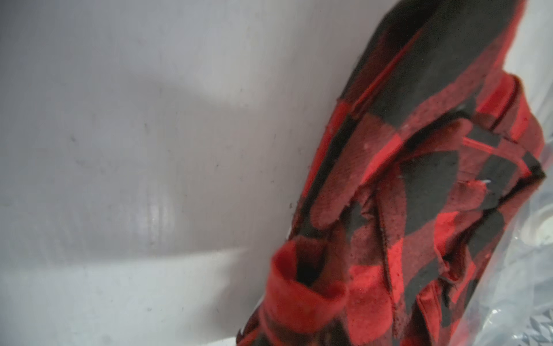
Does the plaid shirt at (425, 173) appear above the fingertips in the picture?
yes

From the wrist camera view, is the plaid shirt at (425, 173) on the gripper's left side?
no

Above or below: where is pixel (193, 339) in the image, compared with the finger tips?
below

